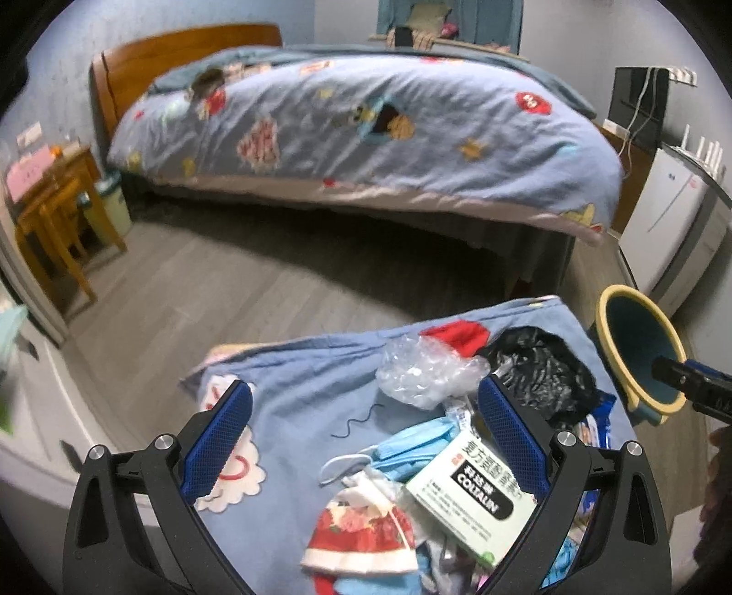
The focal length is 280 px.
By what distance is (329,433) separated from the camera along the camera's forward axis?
25.4 centimetres

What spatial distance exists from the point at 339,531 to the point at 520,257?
592 millimetres

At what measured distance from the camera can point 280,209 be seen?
0.941 metres

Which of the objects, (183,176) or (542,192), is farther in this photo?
(183,176)

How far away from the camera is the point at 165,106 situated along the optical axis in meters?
0.730

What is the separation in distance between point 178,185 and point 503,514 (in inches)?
49.58

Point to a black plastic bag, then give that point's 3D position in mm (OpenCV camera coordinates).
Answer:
(545, 370), at (184, 70, 242)

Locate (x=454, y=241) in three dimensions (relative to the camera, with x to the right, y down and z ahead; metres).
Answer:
(0.276, -0.191, 0.839)

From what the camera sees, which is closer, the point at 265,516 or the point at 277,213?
the point at 265,516

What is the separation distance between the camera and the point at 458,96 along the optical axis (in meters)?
0.421

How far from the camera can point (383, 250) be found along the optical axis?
806 mm

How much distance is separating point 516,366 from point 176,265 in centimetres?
95.4

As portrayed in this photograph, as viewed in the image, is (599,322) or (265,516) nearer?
(265,516)

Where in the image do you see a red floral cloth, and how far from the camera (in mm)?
(361,535), 157 mm

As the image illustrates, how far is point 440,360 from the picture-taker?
258mm

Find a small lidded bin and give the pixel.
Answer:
[110,200]

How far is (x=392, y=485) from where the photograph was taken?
0.201 meters

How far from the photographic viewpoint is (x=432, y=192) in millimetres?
494

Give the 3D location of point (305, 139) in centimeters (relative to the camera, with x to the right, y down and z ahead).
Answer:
(-14.3, -38.5, 57.5)

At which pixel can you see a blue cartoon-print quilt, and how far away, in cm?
(303,388), 27.6 cm

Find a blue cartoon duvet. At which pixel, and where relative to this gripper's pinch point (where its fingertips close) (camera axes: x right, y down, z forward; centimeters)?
(366,132), offset (0.0, -39.5, 39.1)

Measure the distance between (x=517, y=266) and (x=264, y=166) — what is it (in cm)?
67.0

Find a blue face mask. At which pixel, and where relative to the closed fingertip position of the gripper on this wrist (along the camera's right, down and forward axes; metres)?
(412,449), offset (0.041, 0.095, 0.092)
